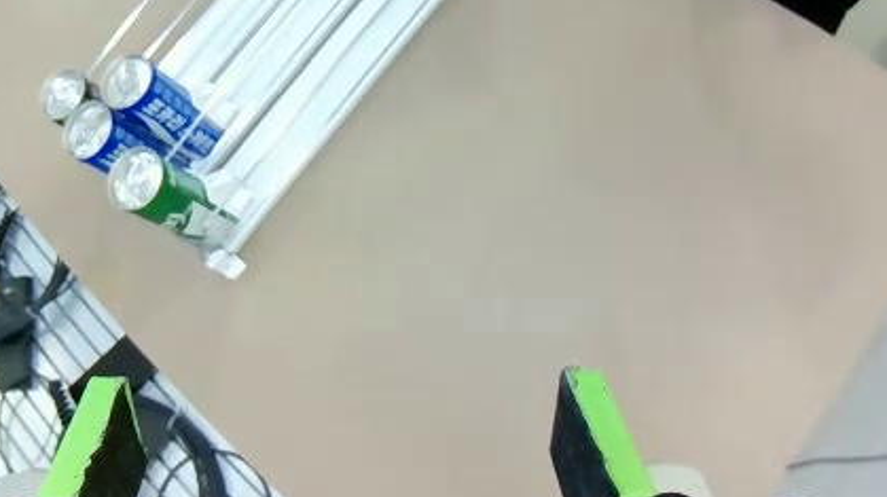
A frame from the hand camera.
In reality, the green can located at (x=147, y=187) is 0.047 metres wide.
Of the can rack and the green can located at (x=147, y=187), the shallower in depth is the green can.
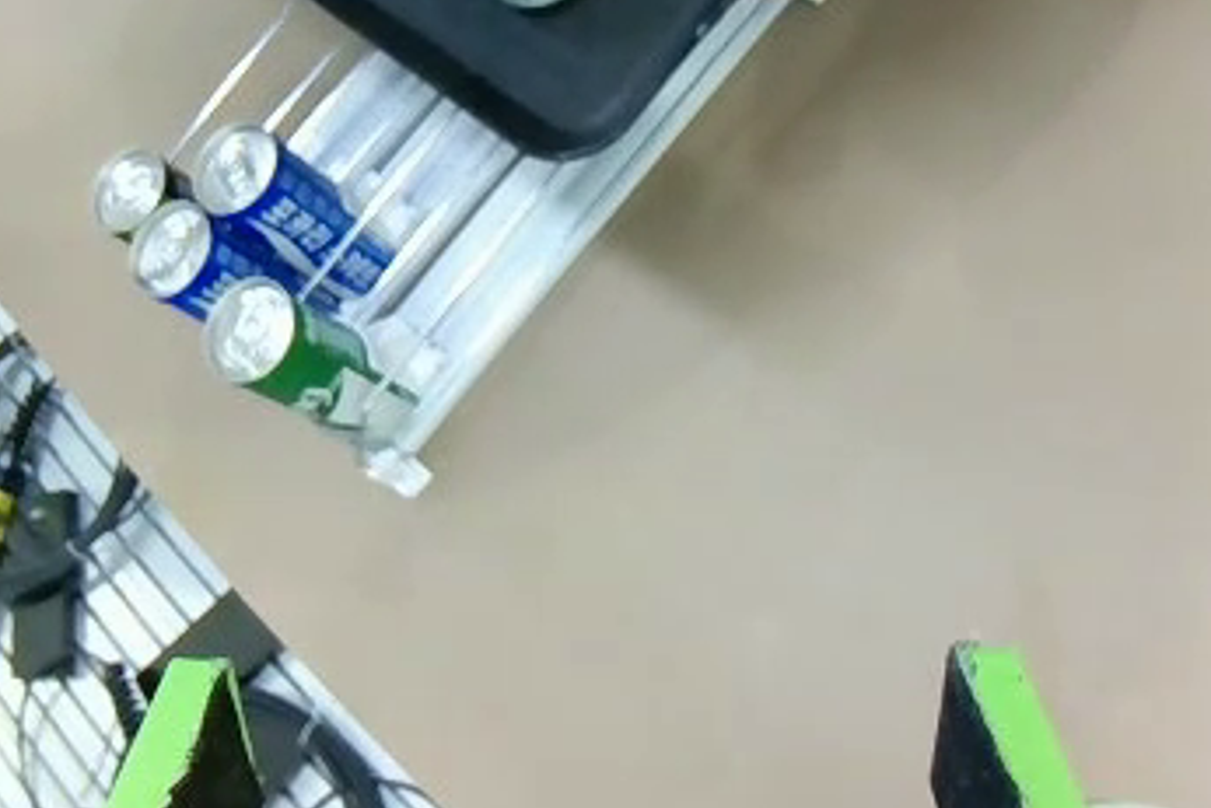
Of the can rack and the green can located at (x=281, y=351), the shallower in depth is the green can.
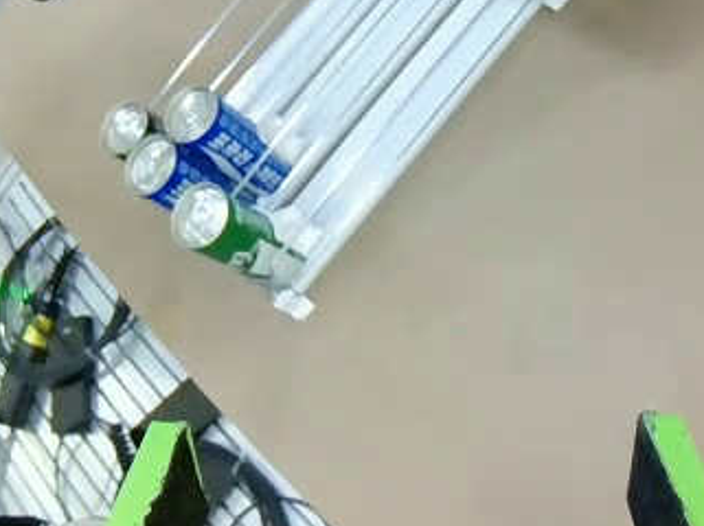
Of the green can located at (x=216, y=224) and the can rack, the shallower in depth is the green can.
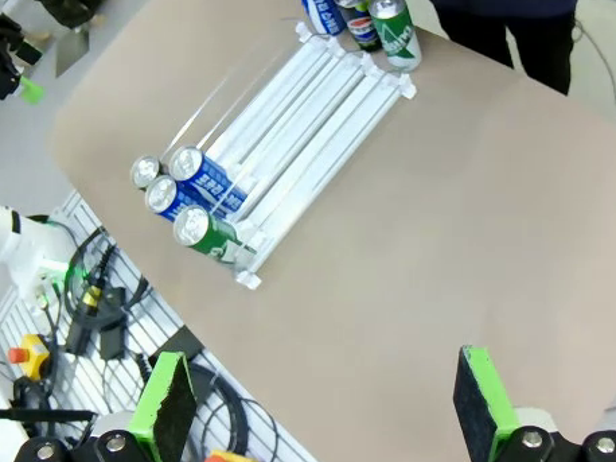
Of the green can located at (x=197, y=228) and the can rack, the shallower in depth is the green can.
